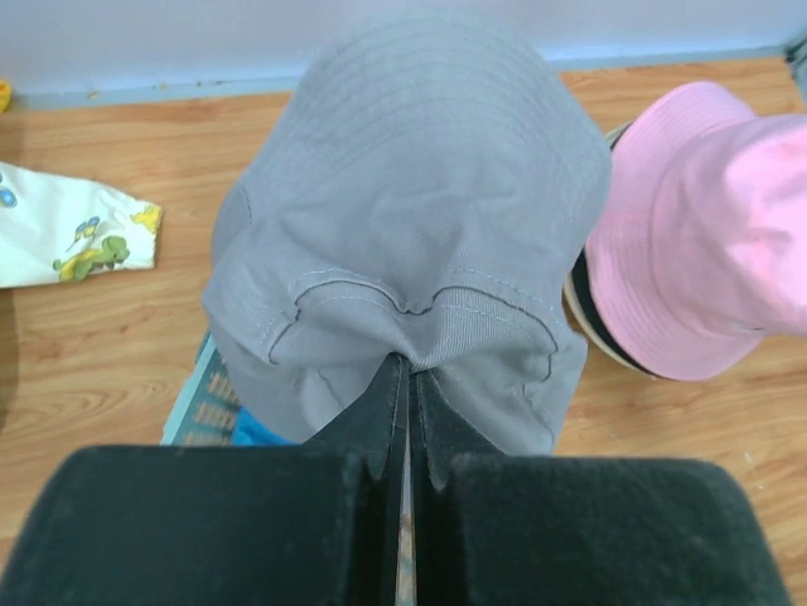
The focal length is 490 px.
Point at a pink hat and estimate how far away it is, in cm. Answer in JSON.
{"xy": [696, 246], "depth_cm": 36.5}
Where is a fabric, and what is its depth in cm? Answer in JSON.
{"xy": [68, 230], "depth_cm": 47.4}
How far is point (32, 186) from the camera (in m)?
0.47
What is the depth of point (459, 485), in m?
0.04
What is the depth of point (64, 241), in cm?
47.0
